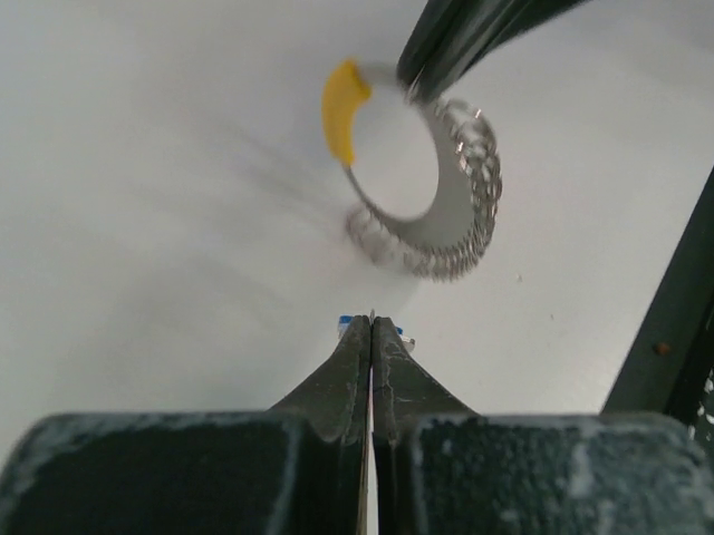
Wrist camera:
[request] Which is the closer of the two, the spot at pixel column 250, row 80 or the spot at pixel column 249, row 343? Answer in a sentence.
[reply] The closer one is the spot at pixel column 249, row 343.
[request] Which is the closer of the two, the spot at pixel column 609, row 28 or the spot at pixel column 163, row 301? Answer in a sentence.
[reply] The closer one is the spot at pixel column 163, row 301.
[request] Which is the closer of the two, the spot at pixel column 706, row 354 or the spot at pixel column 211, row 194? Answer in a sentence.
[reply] The closer one is the spot at pixel column 706, row 354.
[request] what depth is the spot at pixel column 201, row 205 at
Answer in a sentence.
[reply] I'd estimate 11.9 inches.
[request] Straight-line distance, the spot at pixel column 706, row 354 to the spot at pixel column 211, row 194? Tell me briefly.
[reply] Looks like 11.8 inches.
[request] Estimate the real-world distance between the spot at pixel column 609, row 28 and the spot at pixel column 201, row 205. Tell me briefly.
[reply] Around 12.2 inches, point to point.
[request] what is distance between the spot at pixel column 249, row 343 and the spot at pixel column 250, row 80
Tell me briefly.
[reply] Around 7.4 inches.
